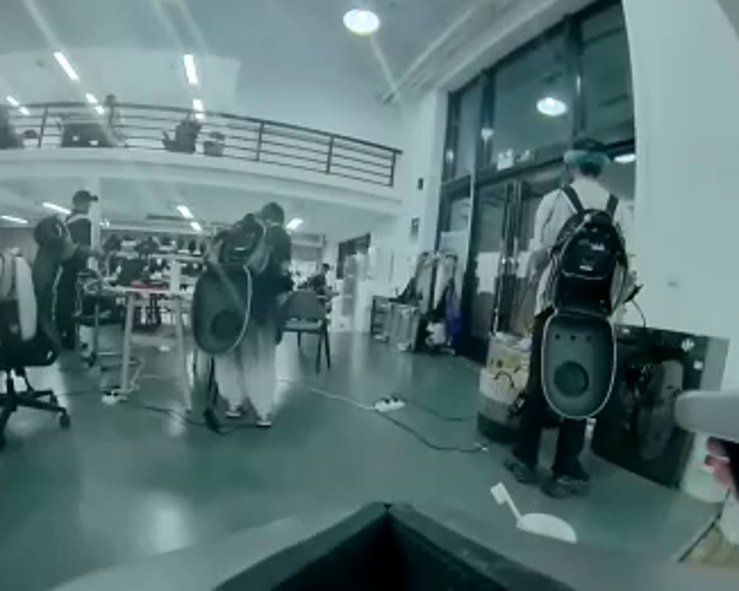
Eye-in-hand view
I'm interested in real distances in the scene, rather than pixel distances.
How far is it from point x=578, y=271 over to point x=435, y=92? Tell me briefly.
About 17.3 ft apart.

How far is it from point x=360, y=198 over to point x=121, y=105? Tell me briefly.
About 14.5 ft apart.

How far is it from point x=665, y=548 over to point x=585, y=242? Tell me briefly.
About 4.4 ft apart.

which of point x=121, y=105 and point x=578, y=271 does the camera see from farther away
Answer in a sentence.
Point x=121, y=105 is farther.

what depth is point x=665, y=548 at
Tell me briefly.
2.9 ft, roughly.

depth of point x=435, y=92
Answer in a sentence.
Its depth is about 17.6 ft.

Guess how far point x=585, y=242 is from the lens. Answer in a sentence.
It's about 4.2 ft away.

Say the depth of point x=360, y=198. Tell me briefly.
Roughly 19.6 ft from the viewpoint.

